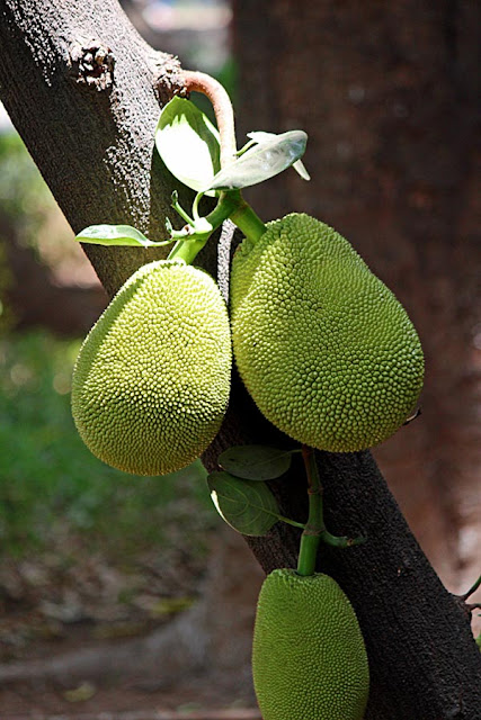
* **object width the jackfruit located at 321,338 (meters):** 0.18
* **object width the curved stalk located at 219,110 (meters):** 0.02
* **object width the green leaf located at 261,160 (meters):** 0.05
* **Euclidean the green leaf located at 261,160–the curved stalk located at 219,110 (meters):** 0.11
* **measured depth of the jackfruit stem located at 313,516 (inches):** 59
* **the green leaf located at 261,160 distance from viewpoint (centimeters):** 141
